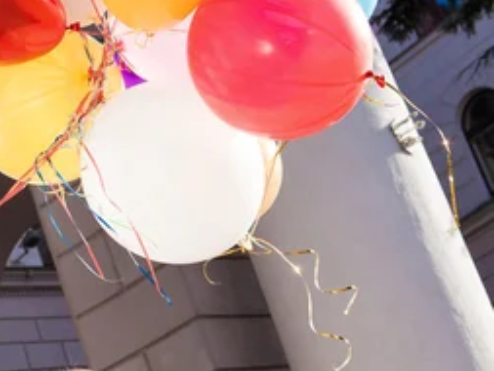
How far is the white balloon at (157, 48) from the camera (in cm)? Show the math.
Edges: (114, 34), (188, 34)
Actual size ≈ 17.6 cm
Apparent size = 188 − 114 = 74 px
Focal length ≈ 1280 px
Distance = focal length × actual size / apparent size = 1280 × 17.6 / 74 = 304.4 cm
